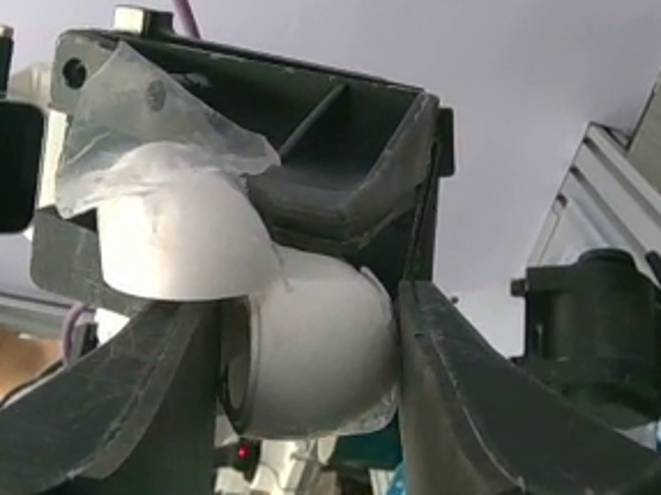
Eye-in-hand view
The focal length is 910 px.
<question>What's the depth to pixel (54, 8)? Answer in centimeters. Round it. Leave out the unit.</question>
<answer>70</answer>
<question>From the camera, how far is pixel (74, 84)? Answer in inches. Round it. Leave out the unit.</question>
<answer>9</answer>
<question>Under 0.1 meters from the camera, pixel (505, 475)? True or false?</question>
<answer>true</answer>
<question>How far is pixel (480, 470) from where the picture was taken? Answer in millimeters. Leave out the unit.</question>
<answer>70</answer>
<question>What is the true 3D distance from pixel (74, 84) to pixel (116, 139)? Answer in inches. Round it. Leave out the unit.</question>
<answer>1</answer>
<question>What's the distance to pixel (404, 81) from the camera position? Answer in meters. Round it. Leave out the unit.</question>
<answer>0.76</answer>
